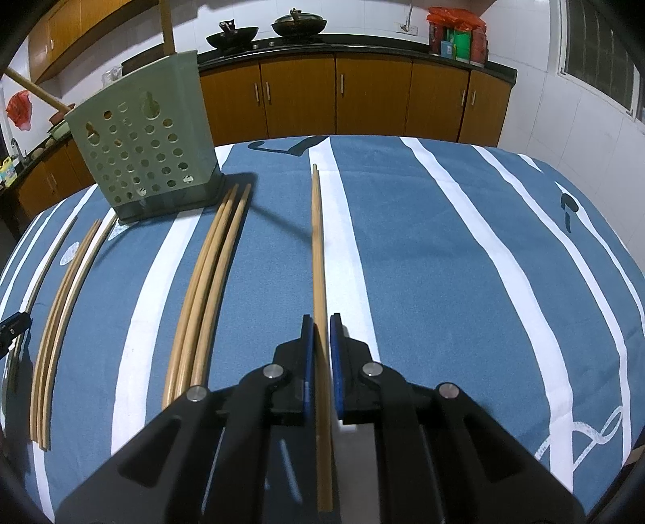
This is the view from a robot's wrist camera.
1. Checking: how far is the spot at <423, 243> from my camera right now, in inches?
7
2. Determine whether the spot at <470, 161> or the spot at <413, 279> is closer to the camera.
spot at <413, 279>
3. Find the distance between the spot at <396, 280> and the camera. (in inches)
6
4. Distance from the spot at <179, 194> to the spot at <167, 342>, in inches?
6
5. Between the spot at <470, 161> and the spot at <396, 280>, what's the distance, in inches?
10
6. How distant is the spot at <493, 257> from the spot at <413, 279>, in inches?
3
